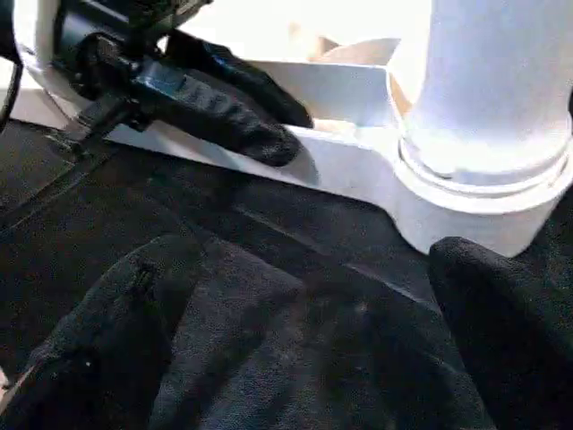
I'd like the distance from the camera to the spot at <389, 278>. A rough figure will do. 0.18m
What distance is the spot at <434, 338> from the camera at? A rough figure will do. 0.16m
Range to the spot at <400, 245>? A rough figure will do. 0.19m
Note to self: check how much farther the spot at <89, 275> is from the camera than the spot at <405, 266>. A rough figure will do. 0.03m
